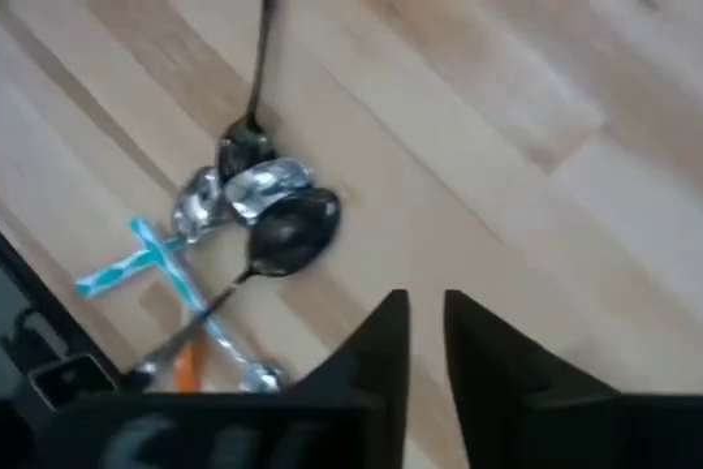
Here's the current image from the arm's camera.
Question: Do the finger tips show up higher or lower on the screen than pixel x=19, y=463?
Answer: higher

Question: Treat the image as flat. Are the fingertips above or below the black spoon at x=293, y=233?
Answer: below

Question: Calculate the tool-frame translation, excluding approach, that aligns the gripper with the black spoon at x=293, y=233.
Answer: left 7.1 cm, then down 3.6 cm

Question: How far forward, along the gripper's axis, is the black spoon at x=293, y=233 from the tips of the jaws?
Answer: ~15.6 cm

